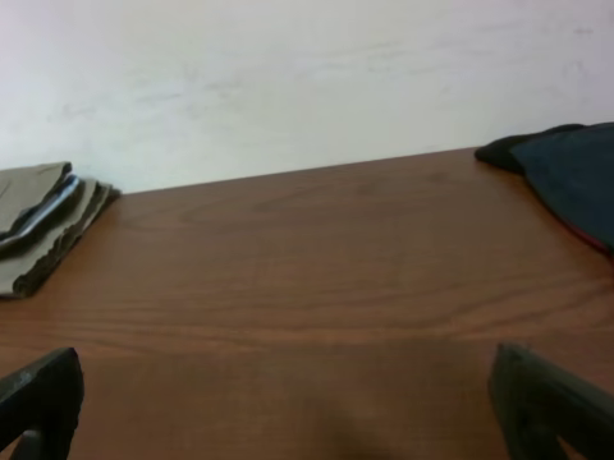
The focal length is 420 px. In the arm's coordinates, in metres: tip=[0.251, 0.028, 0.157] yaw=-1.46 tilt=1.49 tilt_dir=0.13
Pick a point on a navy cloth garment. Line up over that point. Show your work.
Navy cloth garment: at (609, 171)
Where the gripper would land: below the picture
Gap right in the picture ≈ 0.282 m
Gap up in the picture ≈ 0.297 m
Picture right, in the arm's axes = (cos(yaw), sin(yaw)) = (cos(-1.46), sin(-1.46)) = (0.111, -0.994)
Picture up, in the arm's axes = (-sin(yaw), cos(yaw)) = (0.994, 0.111)
Move = gap right × picture right + gap up × picture up = 0.282 × (0.111, -0.994) + 0.297 × (0.994, 0.111) = (0.327, -0.247) m
Target = tip + move = (0.251, 0.028) + (0.327, -0.247) = (0.578, -0.219) m
Distance to move = √(0.327² + (-0.247)²) = 0.410 m
Lined up before the move (within 0.02 m)? 0.410 ≥ 0.02, so no
